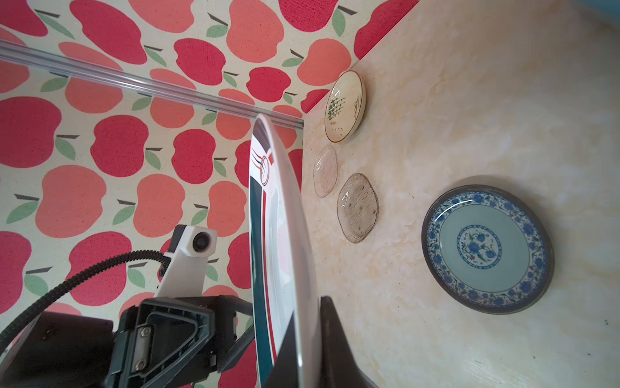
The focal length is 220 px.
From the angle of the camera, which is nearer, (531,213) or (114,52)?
(531,213)

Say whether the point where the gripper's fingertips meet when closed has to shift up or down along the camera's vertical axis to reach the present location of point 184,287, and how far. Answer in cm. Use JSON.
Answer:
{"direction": "down", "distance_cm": 5.1}

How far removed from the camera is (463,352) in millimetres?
300

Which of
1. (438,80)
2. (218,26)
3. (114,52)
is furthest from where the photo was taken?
(114,52)

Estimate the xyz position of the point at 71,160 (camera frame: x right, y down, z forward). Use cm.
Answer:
(-68.3, -6.6, 61.1)

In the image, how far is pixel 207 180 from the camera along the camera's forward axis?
0.770 m

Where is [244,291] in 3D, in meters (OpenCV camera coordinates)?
(-0.247, 0.357, 0.780)

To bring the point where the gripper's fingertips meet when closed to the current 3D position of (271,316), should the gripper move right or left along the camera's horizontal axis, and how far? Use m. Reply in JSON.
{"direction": "left", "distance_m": 0.033}

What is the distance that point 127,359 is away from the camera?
0.169 m

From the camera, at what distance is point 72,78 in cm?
63.4

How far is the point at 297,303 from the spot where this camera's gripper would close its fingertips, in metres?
0.028

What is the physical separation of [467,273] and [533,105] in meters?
0.213

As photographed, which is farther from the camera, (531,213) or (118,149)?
(118,149)

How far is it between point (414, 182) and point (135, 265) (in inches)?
31.36

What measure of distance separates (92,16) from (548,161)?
893mm

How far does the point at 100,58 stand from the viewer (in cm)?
62.0

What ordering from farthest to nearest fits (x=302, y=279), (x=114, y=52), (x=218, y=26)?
(x=114, y=52) > (x=218, y=26) > (x=302, y=279)

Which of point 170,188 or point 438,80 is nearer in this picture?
point 438,80

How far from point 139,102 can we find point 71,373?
74.7 centimetres

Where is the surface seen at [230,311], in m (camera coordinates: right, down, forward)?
(-0.090, 0.128, 0.233)

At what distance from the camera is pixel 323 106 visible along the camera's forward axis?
2.466 feet

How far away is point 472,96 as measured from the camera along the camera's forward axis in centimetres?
32.1

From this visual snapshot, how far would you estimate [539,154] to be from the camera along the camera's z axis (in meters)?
0.250

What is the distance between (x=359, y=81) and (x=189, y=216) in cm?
65.9

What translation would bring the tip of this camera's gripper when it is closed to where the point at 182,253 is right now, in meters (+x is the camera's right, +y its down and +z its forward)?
(-0.141, 0.019, 0.142)

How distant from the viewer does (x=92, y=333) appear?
8.30 inches

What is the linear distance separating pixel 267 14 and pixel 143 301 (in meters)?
0.553
